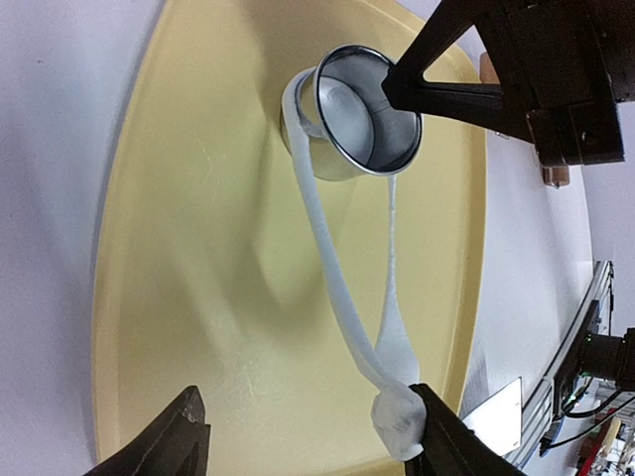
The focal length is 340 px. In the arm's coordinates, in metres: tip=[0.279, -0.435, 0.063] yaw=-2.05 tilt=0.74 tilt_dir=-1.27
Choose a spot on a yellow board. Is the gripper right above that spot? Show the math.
Yellow board: pixel (212, 301)
Spot straight below the gripper: (242, 355)
Error right in the image ≈ -0.013 m
Error up in the image ≈ 0.025 m
Image right, in the arm's axes = (cos(yaw), sin(yaw)) = (cos(-2.05), sin(-2.05)) = (-0.461, -0.887)
Image up, in the arm's axes = (-sin(yaw), cos(yaw)) = (0.887, -0.461)
Move = error right × image right + error up × image up = -0.013 × (-0.461, -0.887) + 0.025 × (0.887, -0.461) = (0.028, 0.000) m
Goal = tip + move = (0.279, -0.435) + (0.028, 0.000) = (0.307, -0.435) m
Distance to move = √(0.028² + 0.000²) = 0.028 m
Lined up (within 0.02 m)? 0.028 ≥ 0.02, so no
